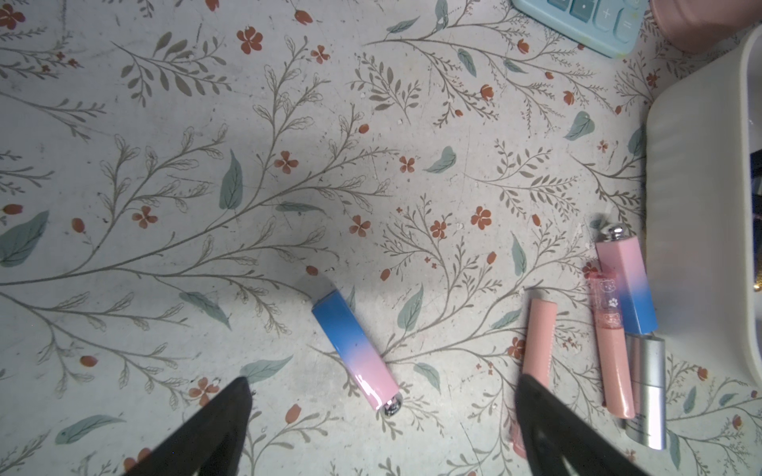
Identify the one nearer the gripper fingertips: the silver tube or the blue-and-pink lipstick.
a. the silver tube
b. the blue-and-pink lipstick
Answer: b. the blue-and-pink lipstick
